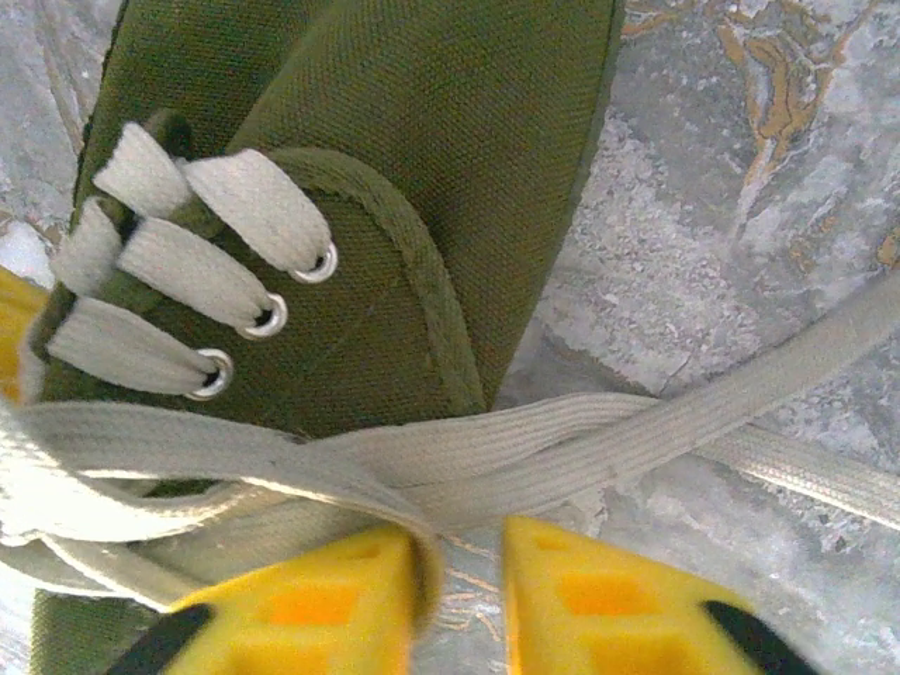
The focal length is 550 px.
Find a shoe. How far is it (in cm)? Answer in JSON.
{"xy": [326, 190], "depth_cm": 8.4}
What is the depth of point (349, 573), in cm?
7.3
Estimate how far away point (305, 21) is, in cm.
10.1
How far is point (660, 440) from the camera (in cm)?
12.5
